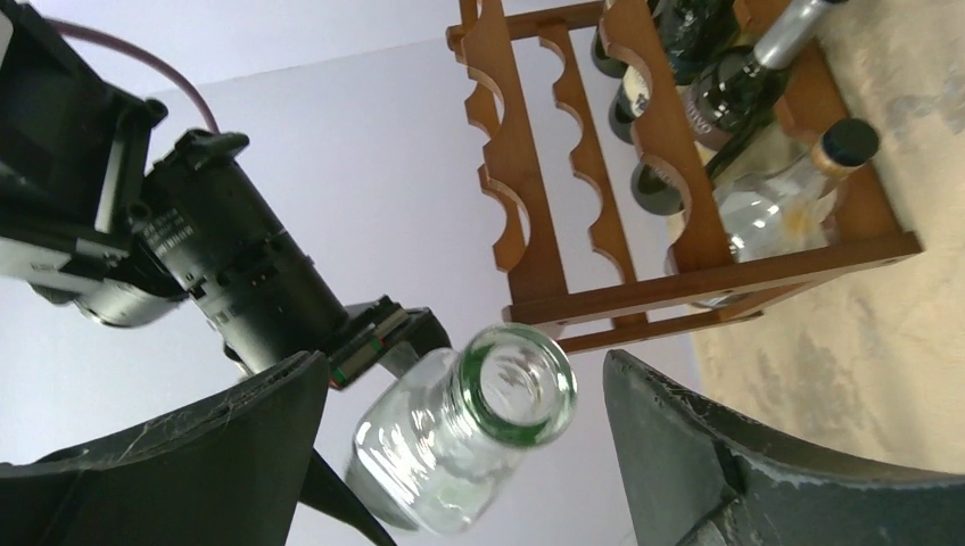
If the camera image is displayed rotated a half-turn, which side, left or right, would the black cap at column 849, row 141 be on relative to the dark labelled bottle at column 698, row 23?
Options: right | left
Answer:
left
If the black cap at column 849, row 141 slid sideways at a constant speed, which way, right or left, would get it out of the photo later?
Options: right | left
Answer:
left
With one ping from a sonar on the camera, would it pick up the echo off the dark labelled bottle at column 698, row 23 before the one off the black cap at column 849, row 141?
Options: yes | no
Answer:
no
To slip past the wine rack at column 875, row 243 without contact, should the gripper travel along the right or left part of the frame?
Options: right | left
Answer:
left
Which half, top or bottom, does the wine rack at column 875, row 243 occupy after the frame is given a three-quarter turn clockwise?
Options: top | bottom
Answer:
top
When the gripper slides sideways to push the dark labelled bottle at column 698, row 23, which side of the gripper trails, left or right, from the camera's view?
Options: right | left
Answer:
left
